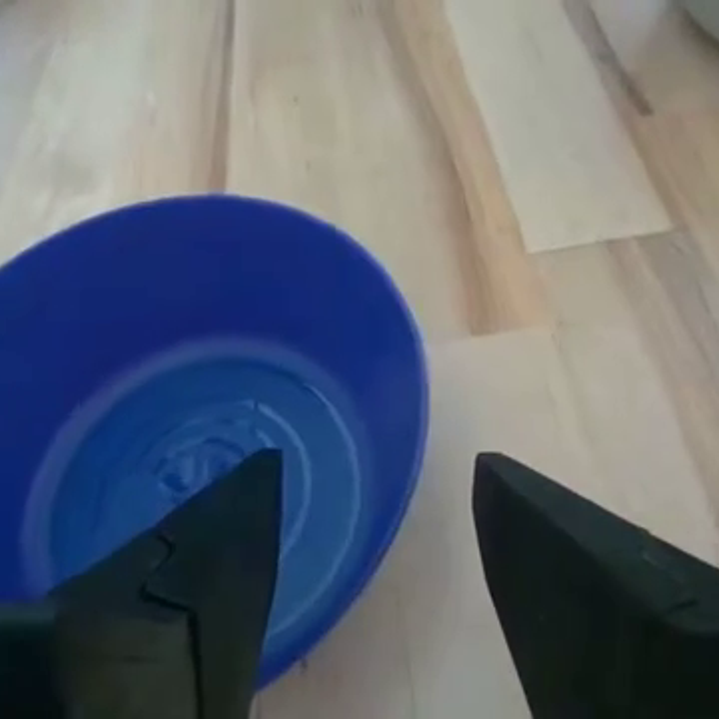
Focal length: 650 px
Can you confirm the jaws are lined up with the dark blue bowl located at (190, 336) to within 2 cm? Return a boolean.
false
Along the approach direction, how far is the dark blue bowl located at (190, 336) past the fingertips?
3.0 in
